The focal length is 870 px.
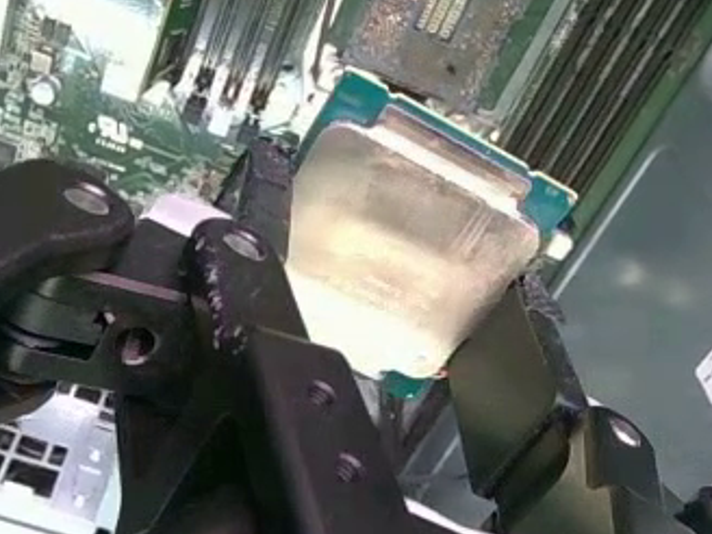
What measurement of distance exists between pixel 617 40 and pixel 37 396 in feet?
0.841

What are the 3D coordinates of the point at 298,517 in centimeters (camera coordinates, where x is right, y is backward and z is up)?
(-0.5, -6.9, -2.0)

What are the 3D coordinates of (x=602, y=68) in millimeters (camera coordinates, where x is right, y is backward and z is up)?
(86, -308, 69)

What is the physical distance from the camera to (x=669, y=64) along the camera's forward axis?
1.007 ft

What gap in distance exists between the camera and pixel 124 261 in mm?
107

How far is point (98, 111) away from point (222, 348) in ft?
0.808

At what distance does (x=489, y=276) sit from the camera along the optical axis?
0.150 metres

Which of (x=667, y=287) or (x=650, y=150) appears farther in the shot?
(x=650, y=150)

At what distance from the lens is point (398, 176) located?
139mm

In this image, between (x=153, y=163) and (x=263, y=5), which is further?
(x=153, y=163)

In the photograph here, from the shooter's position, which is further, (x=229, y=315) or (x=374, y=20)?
(x=374, y=20)

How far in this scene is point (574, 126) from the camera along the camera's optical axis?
0.320 m

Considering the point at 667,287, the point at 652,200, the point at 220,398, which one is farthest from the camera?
the point at 652,200

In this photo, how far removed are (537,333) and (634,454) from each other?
0.029 metres

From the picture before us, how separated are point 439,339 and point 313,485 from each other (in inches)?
3.40

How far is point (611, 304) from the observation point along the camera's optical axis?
0.312 metres

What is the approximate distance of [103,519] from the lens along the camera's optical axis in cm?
31.8

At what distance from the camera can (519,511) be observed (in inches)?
4.73

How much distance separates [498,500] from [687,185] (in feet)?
0.649

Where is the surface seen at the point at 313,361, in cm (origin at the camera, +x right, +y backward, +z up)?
(-0.5, -9.1, -1.0)

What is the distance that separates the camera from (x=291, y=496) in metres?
0.071

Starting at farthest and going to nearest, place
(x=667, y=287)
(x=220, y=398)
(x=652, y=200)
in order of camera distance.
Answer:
(x=652, y=200) → (x=667, y=287) → (x=220, y=398)
